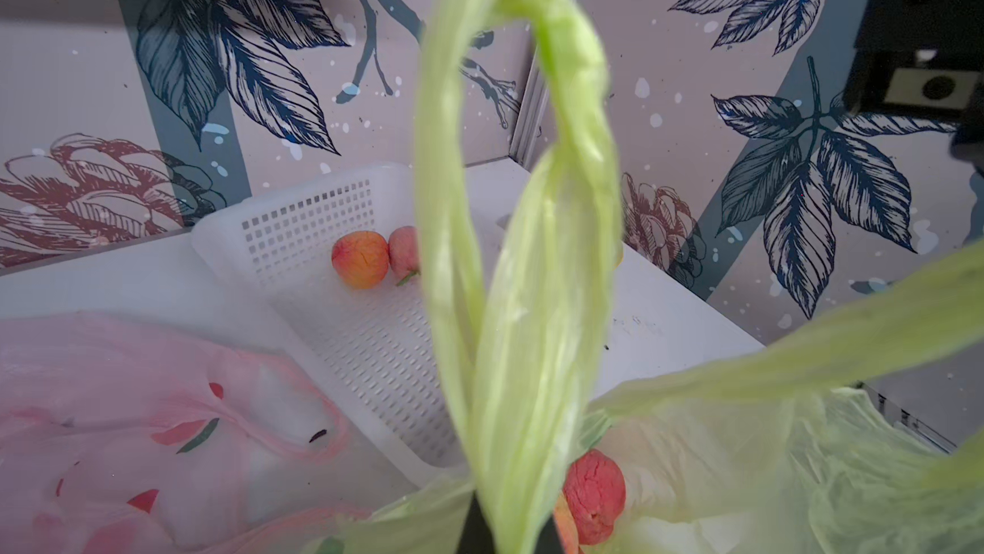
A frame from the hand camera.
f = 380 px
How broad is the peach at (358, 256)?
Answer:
0.064 m
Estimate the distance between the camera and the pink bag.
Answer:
0.318 m
